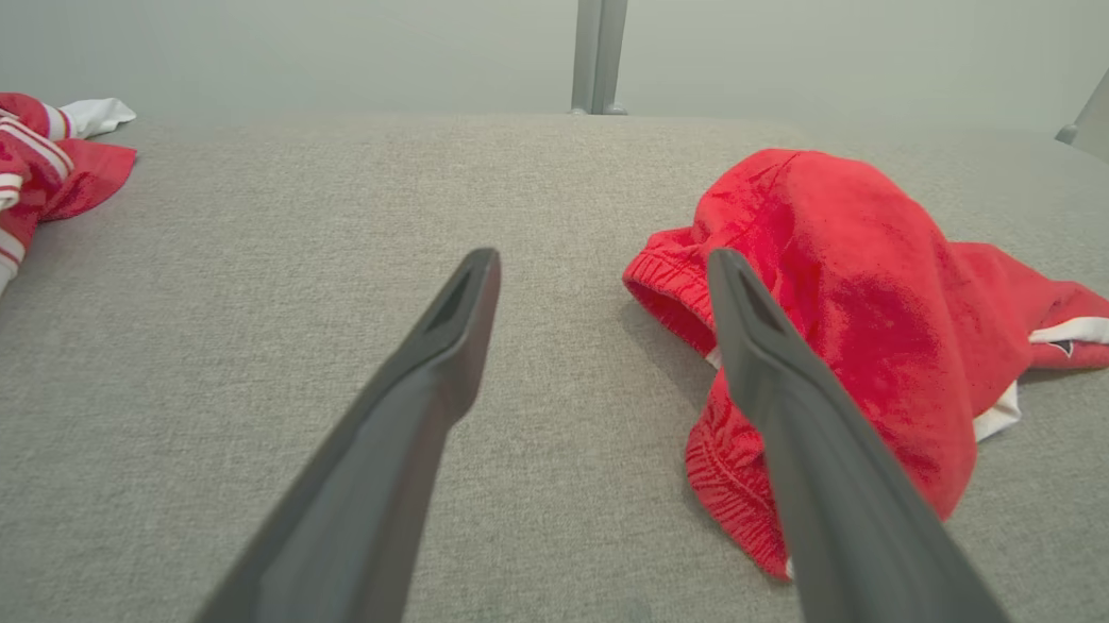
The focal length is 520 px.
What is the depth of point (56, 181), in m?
0.28
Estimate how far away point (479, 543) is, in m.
0.18
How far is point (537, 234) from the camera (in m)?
0.30
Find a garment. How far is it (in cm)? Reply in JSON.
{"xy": [925, 315], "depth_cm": 17.3}
